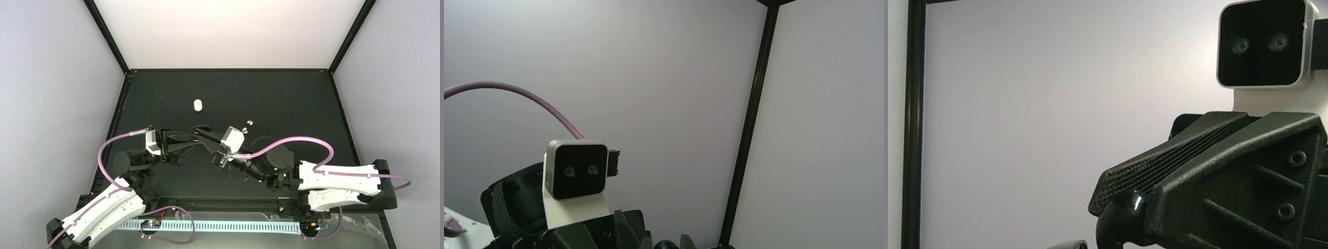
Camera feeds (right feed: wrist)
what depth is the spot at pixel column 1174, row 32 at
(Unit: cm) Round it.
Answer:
82
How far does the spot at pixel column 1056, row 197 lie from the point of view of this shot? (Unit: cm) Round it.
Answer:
82
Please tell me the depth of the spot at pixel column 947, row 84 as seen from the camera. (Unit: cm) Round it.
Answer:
93
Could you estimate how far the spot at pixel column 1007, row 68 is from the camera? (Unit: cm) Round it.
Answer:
90
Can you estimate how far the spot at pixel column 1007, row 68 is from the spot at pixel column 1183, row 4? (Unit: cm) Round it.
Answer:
44
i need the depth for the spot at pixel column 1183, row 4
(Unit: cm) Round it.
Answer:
83
